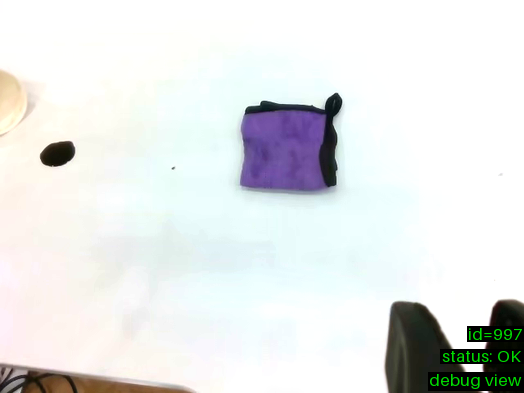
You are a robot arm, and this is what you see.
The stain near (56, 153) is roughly 4 centimetres across.
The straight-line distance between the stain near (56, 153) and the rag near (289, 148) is 29 centimetres.
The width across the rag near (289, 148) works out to 11 centimetres.
